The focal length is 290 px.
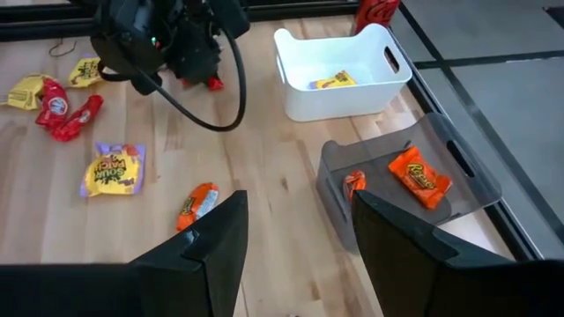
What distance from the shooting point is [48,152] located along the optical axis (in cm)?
40.0

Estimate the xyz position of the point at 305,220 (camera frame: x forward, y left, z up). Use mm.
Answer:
(383, -33, -86)

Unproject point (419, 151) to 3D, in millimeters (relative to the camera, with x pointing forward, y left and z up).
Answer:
(431, -210, 8)

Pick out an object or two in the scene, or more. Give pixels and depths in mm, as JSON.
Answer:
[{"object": "yellow packet", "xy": [112, 169], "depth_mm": 379}, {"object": "orange packet", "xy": [419, 176], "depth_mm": 405}]

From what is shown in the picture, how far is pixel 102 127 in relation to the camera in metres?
0.43

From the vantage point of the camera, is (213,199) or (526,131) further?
(526,131)

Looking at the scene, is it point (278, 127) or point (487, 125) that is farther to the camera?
point (487, 125)

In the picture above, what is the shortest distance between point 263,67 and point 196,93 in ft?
0.43

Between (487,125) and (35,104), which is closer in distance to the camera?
(35,104)

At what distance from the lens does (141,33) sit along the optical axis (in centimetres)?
27.5

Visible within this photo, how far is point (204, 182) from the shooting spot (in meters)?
0.40

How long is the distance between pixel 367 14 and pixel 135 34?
39.5cm

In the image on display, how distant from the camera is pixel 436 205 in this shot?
40.3 centimetres

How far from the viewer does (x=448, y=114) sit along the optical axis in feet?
5.38

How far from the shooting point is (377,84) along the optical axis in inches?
16.26

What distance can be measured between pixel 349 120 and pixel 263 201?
0.662 feet

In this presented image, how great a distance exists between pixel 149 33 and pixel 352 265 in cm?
34.8

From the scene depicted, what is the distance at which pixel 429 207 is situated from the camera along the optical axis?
1.300 feet
